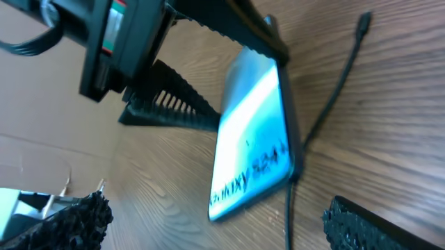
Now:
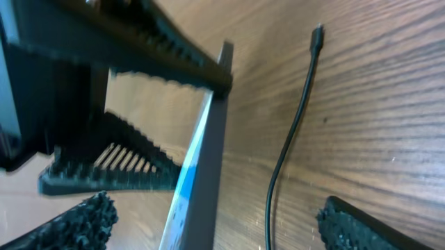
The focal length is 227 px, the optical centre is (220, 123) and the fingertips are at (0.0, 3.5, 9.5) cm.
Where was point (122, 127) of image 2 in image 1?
[172, 75]
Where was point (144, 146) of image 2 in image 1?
[191, 94]
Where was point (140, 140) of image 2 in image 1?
[188, 88]
